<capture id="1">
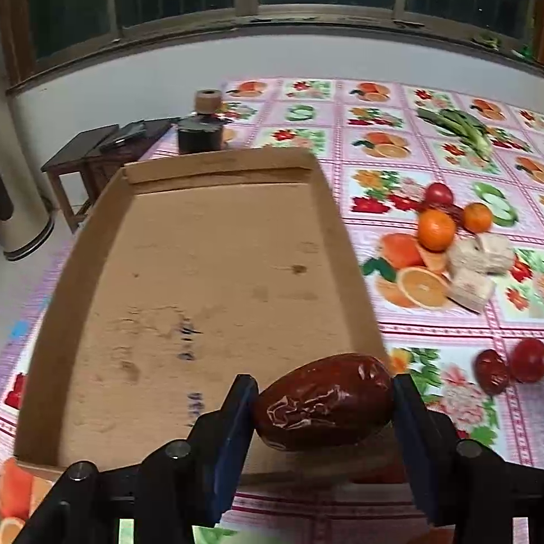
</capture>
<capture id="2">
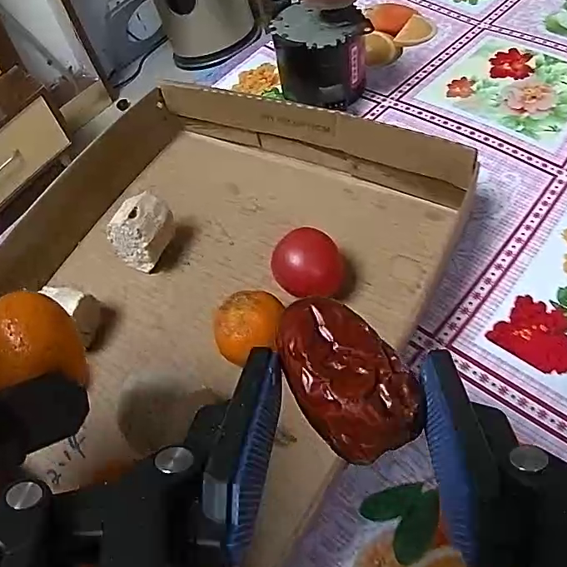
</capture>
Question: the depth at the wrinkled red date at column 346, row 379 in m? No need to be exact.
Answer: ~0.11 m.

